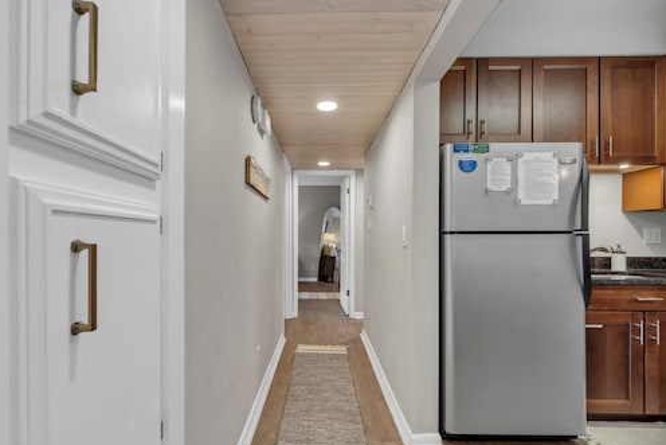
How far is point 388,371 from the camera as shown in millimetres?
2981

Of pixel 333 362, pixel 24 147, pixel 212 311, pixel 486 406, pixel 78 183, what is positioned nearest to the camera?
pixel 24 147

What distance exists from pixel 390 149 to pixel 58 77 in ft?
8.80

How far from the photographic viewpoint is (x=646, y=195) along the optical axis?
2955 mm

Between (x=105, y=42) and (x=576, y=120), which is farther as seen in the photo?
(x=576, y=120)

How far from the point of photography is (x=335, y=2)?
1624 millimetres

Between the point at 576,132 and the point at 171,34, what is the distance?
2.53 meters

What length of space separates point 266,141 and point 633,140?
2.43m

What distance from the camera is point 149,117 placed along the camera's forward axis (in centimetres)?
90

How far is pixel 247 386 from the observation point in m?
2.28

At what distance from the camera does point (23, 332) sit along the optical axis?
0.49 metres

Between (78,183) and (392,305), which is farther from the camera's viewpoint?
(392,305)

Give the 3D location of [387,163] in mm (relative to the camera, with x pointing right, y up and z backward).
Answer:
(413, 450, -3216)

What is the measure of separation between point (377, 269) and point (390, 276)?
1.99 feet

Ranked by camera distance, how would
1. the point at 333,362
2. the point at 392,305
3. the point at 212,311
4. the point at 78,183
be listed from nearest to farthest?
the point at 78,183 → the point at 212,311 → the point at 392,305 → the point at 333,362

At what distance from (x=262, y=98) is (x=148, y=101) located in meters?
1.93

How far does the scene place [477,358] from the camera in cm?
234

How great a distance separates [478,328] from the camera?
2349mm

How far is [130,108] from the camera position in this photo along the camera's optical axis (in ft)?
2.62

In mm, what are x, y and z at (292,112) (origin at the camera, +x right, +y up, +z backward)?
(-302, 801, -3044)

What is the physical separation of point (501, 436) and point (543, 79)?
2157mm

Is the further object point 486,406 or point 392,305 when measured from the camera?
point 392,305

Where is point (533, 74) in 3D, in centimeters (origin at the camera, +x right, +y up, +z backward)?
(125, 92, -267)
